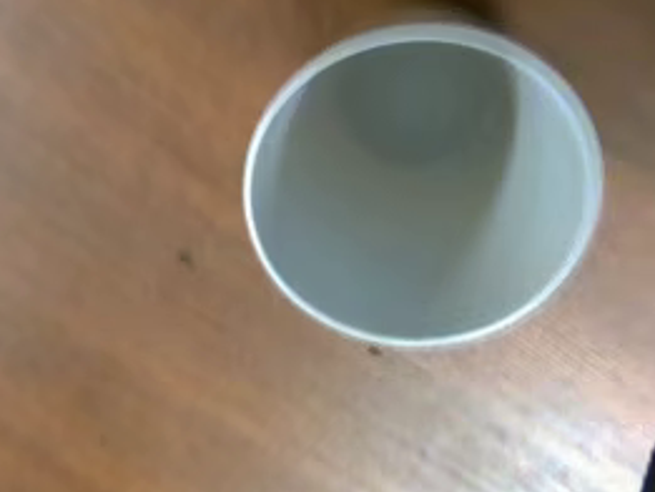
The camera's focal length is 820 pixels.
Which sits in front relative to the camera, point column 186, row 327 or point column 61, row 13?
Point column 61, row 13.
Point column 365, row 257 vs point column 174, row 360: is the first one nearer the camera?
Yes.
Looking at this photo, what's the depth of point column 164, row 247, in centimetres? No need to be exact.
Approx. 28 cm.
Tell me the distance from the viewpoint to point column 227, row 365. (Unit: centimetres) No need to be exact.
Approx. 30 cm.
